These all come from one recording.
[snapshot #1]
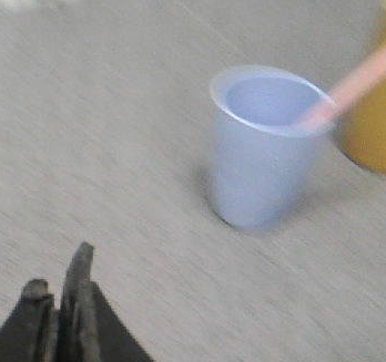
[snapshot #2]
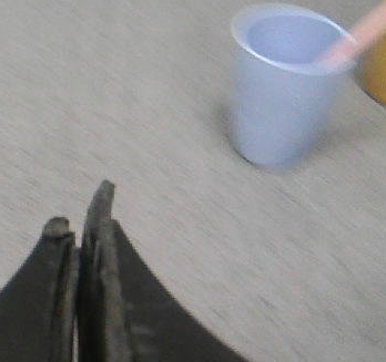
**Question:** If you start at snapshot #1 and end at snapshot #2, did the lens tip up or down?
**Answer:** down

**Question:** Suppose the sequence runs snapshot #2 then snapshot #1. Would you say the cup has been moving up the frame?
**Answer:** no

